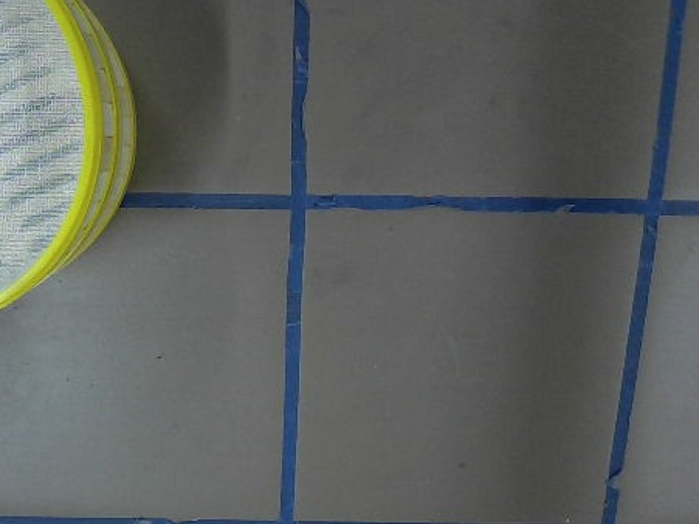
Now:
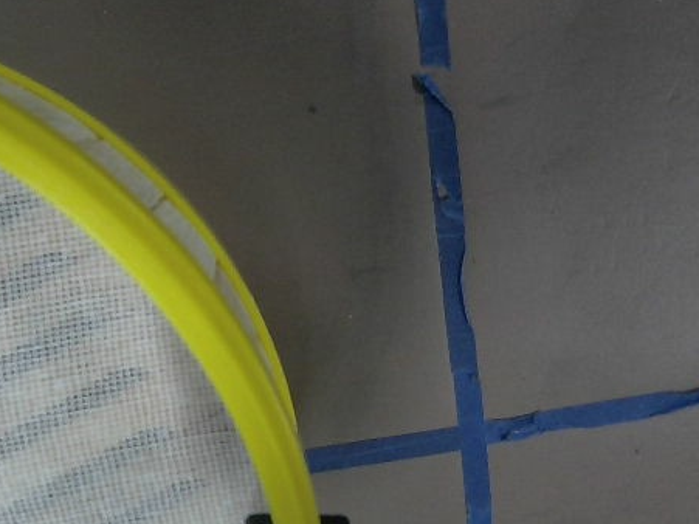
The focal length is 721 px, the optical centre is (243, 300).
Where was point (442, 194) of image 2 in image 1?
[298, 58]
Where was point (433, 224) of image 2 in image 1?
[291, 73]
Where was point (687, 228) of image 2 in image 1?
[432, 101]
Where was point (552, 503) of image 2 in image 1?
[340, 252]
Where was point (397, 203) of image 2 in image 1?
[273, 58]
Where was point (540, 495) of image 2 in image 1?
[333, 246]
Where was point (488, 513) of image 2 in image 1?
[302, 252]
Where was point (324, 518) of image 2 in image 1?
on the gripper
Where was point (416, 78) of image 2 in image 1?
out of view
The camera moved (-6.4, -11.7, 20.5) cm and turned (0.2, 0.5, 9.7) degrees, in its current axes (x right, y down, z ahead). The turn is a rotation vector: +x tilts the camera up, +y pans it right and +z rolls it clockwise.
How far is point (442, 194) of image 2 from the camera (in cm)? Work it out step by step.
Match in image 1: (298, 58)
Lens distortion: small
Corrected for the turn = (298, 58) rotated by (-0.2, -0.5, -9.7) degrees = (250, 56)
Disparity in x = 250 - 442 = -192 px
Pixels from centre = 250 - 243 = 7 px
Depth = (focal length × move right - pixels from centre × move ahead) / disparity = (721 × (-6.4) - 7 × 20.5) / (-192) = (-4614.4 - 143.5) / (-192) = -4757.9 / (-192) = 24.8 cm
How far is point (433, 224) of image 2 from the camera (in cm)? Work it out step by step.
Match in image 1: (291, 73)
Lens distortion: small
Corrected for the turn = (291, 73) rotated by (-0.2, -0.5, -9.7) degrees = (246, 72)
Disparity in x = 246 - 433 = -187 px
Pixels from centre = 246 - 243 = 3 px
Depth = (focal length × move right - pixels from centre × move ahead) / disparity = (721 × (-6.4) - 3 × 20.5) / (-187) = (-4614.4 - 61.5) / (-187) = -4675.9 / (-187) = 25.0 cm
